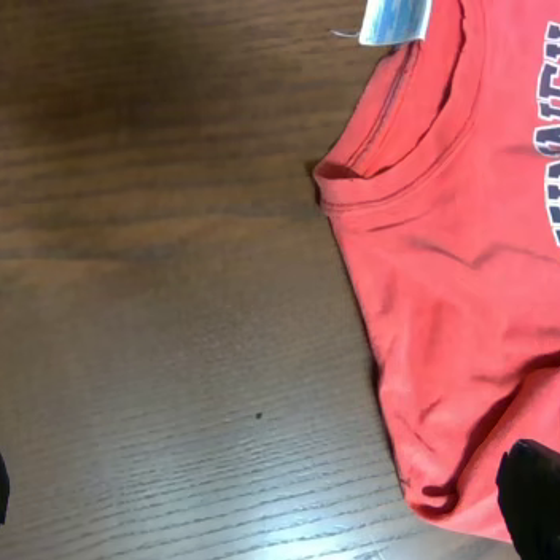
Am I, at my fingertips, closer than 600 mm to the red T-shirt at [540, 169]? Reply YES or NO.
YES
